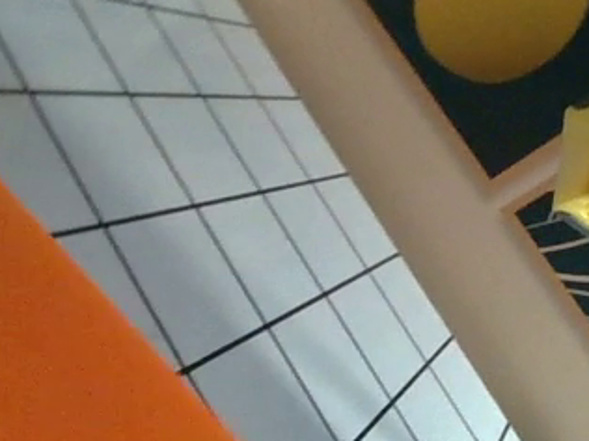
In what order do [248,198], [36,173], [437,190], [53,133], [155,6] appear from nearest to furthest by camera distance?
[36,173] → [53,133] → [248,198] → [155,6] → [437,190]

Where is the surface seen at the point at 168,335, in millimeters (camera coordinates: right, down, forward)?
(-74, 68, 437)

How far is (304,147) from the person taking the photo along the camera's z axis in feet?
2.444

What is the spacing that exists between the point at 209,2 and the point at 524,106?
34.8 centimetres

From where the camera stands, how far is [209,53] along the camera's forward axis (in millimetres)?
700

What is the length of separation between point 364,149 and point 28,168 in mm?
481

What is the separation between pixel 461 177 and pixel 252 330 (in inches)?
15.06

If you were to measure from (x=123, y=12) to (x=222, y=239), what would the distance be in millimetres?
224

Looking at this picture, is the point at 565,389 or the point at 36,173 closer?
the point at 36,173

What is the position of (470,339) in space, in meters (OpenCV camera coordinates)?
(0.191, 0.129, 0.813)

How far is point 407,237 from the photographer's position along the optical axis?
82.8 cm

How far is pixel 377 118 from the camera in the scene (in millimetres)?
830

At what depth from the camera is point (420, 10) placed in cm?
80.1

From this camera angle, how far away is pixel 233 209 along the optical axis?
0.573 meters

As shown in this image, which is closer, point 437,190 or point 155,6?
point 155,6

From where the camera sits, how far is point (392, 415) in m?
0.583

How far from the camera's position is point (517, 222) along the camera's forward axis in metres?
0.782

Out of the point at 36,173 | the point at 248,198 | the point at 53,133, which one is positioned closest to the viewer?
the point at 36,173

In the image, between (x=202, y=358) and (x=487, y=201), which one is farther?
(x=487, y=201)

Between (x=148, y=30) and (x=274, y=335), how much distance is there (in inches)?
11.37

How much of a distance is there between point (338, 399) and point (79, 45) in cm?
31.9

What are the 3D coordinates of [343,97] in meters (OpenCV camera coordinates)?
(0.056, -0.142, 0.842)

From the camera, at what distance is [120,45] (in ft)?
1.889
